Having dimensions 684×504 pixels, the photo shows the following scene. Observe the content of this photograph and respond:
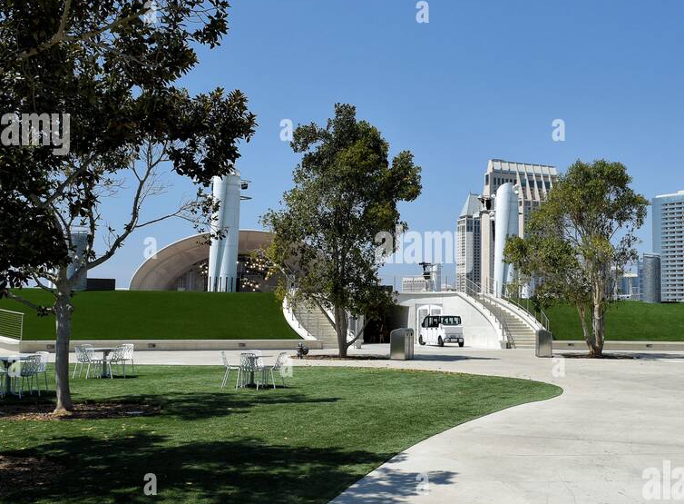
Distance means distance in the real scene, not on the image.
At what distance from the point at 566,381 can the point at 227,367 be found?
9.54m

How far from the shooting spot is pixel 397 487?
22.8 ft

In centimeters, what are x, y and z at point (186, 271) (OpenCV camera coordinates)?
(-1624, 216, 7032)

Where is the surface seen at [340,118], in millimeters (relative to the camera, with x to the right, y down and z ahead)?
(31, -5875, 28891)

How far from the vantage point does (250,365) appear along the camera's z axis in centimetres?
1666

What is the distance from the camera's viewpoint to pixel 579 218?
2948 cm

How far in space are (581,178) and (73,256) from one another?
923 inches

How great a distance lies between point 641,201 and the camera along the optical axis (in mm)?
28756

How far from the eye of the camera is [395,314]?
48139 millimetres

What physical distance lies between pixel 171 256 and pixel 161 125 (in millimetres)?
57088

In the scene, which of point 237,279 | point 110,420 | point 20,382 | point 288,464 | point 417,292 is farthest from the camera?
point 237,279

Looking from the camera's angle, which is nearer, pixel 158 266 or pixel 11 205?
pixel 11 205

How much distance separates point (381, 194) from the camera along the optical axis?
28102mm

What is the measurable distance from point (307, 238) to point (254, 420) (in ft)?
55.2

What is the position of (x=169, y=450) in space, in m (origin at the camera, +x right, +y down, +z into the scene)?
(-2.40, 2.81, 9.20)

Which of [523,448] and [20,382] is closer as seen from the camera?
[523,448]

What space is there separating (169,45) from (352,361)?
63.6 ft

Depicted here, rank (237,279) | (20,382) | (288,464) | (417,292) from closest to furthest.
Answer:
(288,464) < (20,382) < (417,292) < (237,279)

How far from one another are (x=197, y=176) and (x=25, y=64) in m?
3.08

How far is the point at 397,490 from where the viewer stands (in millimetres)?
6795

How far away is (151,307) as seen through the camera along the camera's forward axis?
40.1m

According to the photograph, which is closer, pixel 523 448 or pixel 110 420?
pixel 523 448

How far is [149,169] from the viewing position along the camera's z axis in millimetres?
13736
